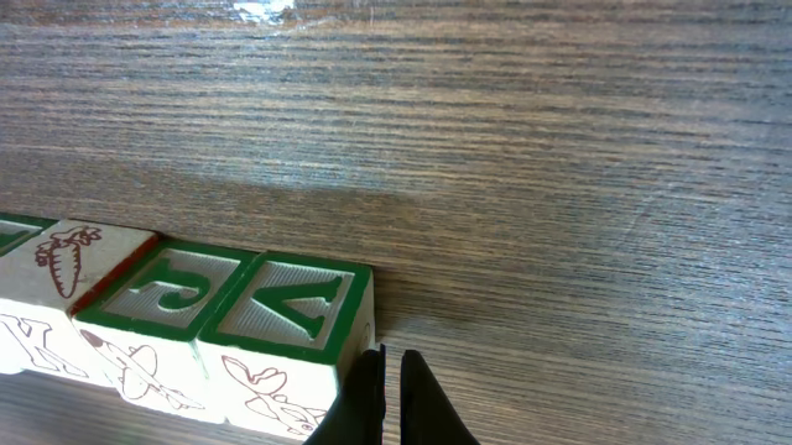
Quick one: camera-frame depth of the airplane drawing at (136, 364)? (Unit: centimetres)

9 cm

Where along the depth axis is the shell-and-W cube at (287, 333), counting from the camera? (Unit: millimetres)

81 mm

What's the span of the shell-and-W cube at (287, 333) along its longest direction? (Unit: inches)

2 in

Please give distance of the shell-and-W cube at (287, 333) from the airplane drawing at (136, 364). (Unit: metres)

0.04 m

